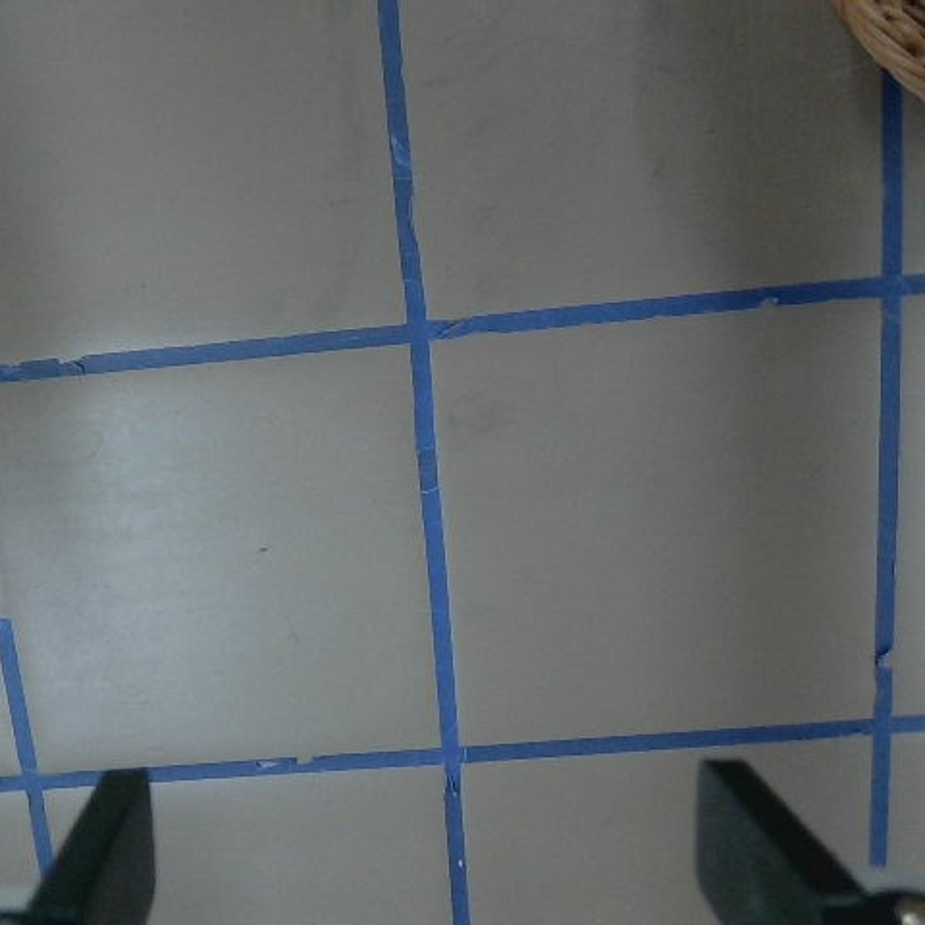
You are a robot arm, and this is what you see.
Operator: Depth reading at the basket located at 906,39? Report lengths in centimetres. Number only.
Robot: 35.5
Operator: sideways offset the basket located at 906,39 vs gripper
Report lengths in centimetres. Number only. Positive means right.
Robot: +20.9
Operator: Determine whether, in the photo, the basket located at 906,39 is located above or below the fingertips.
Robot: above
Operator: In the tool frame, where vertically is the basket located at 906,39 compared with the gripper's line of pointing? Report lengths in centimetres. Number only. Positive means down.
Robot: -20.9
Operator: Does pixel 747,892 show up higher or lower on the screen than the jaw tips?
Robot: lower
